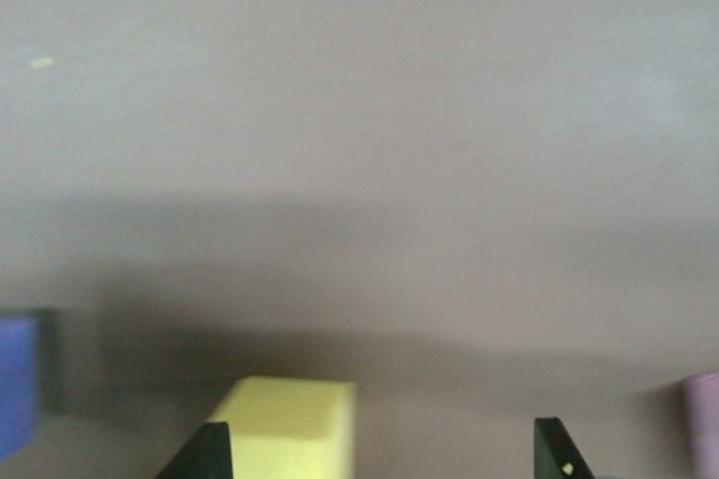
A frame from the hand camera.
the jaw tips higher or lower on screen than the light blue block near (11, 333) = Lower
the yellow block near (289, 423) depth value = 9.1 inches
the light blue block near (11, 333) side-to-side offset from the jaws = Left 8.0 inches
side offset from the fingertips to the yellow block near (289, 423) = Left 1.8 inches
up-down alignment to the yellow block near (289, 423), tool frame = Down 1.2 inches
